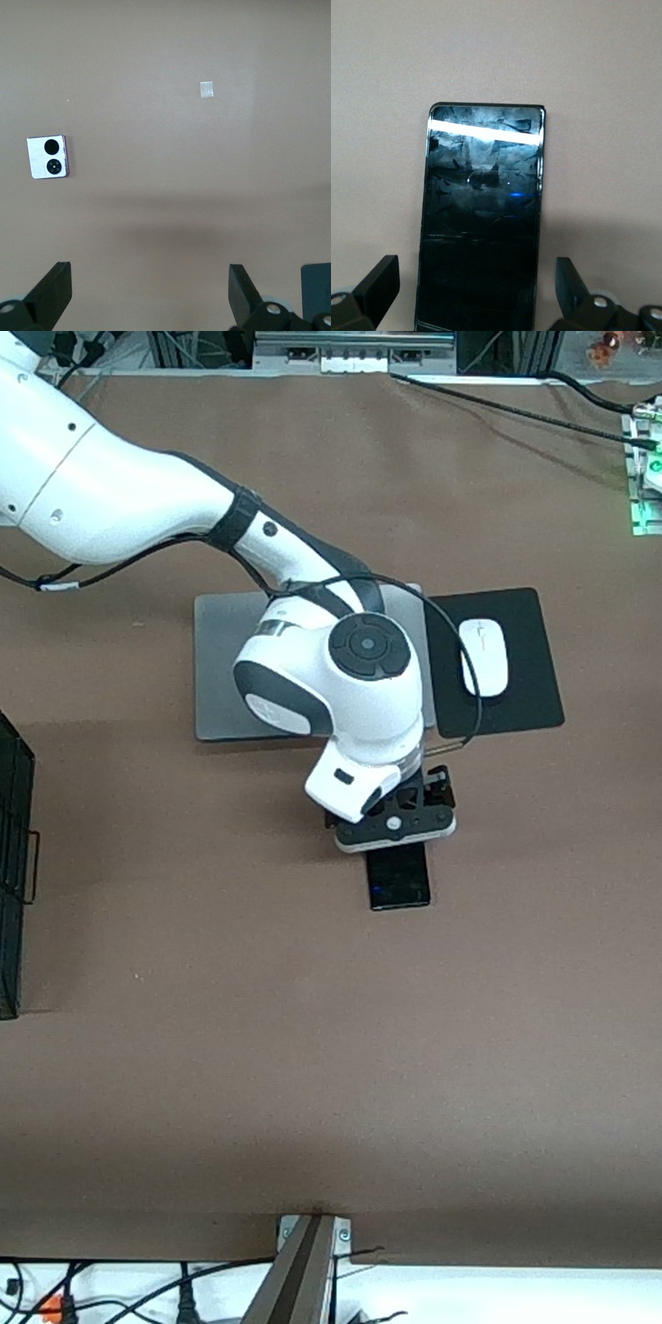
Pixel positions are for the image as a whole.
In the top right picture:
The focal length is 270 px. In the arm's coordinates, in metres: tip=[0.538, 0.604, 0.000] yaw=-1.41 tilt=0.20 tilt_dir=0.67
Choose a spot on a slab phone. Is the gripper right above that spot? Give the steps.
Slab phone: pixel (480, 220)
Going straight down, the gripper lands at: (479, 263)
Error right in the picture: about 0.001 m
Error up in the picture: about 0.027 m
Picture right, in the arm's axes = (cos(yaw), sin(yaw)) = (cos(-1.41), sin(-1.41)) = (0.160, -0.987)
Picture up, in the arm's axes = (-sin(yaw), cos(yaw)) = (0.987, 0.160)
Move = error right * picture right + error up * picture up = 0.001 * (0.160, -0.987) + 0.027 * (0.987, 0.160) = (0.027, 0.003) m
Target = tip + move = (0.538, 0.604) + (0.027, 0.003) = (0.565, 0.607) m
Length of the move = sqrt(0.027^2 + 0.003^2) = 0.027 m
Lined up (within 0.02 m)? 0.027 >= 0.02, so no
